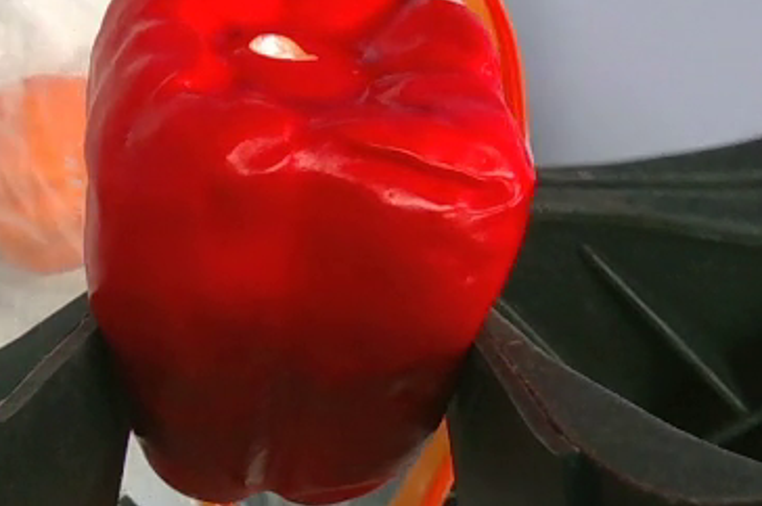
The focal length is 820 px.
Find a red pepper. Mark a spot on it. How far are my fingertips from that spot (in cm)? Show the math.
Where the fingertips would meet: pixel (286, 310), depth ≈ 14.9 cm
Red pepper: pixel (312, 174), depth ≈ 9.8 cm
Ahead = object depth − fingertip depth = 9.8 − 14.9 = -5.1 cm
Right of the fingertips ≈ 0.5 cm
Down from the fingertips ≈ -2.3 cm
Straight-line distance = √(ahead² + right² + down²) = √((-5.1)² + 0.5² + (-2.3)²) = 5.6 cm
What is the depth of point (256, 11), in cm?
12.0
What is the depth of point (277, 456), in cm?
13.0
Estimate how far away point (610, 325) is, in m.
0.177
